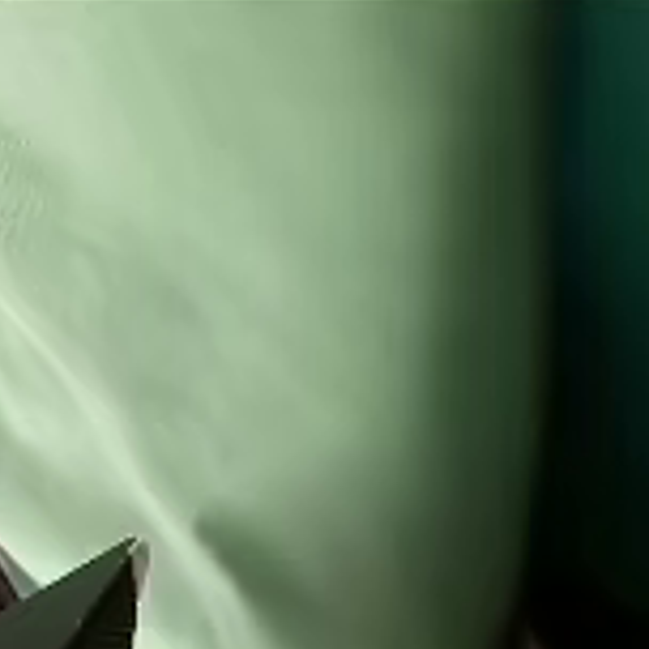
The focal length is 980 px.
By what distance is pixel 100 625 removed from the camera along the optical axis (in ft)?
0.426

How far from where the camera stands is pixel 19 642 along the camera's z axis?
114mm

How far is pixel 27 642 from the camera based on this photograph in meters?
0.115

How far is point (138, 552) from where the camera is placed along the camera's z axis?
15.2 cm

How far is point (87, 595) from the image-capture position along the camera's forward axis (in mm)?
130

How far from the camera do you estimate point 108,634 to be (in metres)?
0.134

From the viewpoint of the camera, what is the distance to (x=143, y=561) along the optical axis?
0.495 ft

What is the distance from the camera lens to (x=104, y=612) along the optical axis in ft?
0.431
